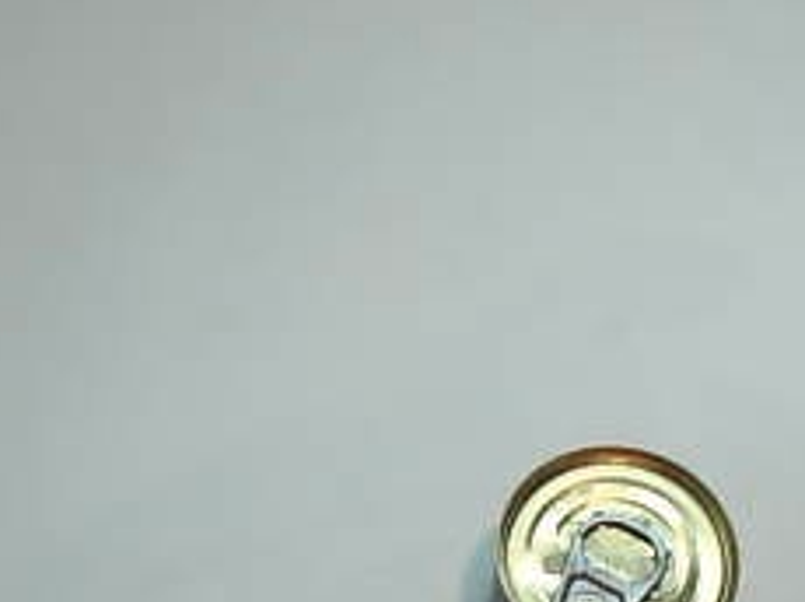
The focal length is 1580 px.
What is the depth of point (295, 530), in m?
0.379
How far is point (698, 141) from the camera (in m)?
0.461
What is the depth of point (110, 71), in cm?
44.3
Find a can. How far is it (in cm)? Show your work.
Position in the image: (614, 547)
Opposite edges: (500, 577), (734, 595)
Apparent size = sqrt((734 - 500)**2 + (595 - 577)**2) = 235 px
True size ~ 4.9 cm
Depth = focal length * true size / apparent size = 1580 * 4.9 / 235 = 32.9 cm
